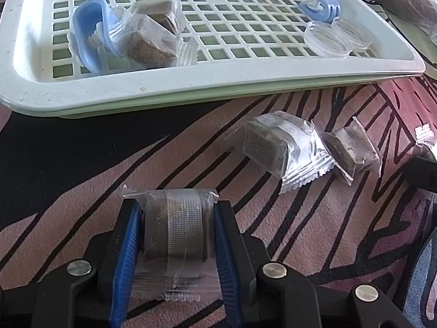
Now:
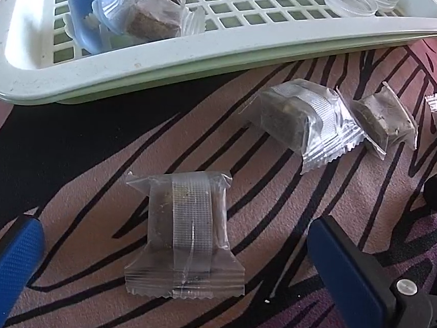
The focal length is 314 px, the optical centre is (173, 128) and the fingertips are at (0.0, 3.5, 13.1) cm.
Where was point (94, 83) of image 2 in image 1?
[101, 102]
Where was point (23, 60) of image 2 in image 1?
[27, 71]
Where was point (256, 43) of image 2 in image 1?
[245, 77]
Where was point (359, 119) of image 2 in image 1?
[330, 149]
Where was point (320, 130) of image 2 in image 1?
[298, 157]
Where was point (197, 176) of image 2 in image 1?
[188, 193]
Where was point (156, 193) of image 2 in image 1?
[153, 207]
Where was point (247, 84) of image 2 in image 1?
[230, 112]
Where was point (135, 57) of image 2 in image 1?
[140, 82]
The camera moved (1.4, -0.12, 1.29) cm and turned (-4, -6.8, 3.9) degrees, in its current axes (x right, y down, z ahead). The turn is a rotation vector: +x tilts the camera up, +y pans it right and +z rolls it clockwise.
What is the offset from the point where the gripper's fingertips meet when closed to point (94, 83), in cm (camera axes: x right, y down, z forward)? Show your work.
Match in image 1: (101, 102)
Lens distortion: small
Corrected for the turn = (101, 102) rotated by (4, 6.8, -3.9) degrees = (137, 84)
Disparity in x = 137 - 94 = 43 px
Pixels from centre = 137 - 173 = -36 px
Depth = (focal length * move right - pixels from centre * move ahead) / disparity = (314 * 1.4 - (-36) * 1.29) / 43 = (439.6 - (-46.44)) / 43 = 486.04 / 43 = 11.3 cm
Right of the camera: about -3.0 cm
Down from the camera: about -1.7 cm
From the fingertips = (right, down, depth) - fingertips = (-3.0, -1.7, 11.3) - (0.0, 3.5, 13.1) = (-3.0, -5.2, -1.8) cm
If I closed now, would that point be between the fingertips? no
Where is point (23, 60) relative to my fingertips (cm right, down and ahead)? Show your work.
Match in image 1: (27, 71)
Lens distortion: significant, but it mostly cancels in the depth
Corrected for the turn = (27, 71) rotated by (4, 6.8, -3.9) degrees = (64, 60)
Disparity in x = 64 - 23 = 41 px
Pixels from centre = 64 - 173 = -109 px
Depth = (focal length * move right - pixels from centre * move ahead) / disparity = (314 * 1.4 - (-109) * 1.29) / 41 = (439.6 - (-140.61)) / 41 = 580.21 / 41 = 14.2 cm
Right of the camera: about -7.6 cm
Down from the camera: about -3.4 cm
From the fingertips = (right, down, depth) - fingertips = (-7.6, -3.4, 14.2) - (0.0, 3.5, 13.1) = (-7.6, -6.9, 1.1) cm
If I closed now, would that point be between the fingertips? no
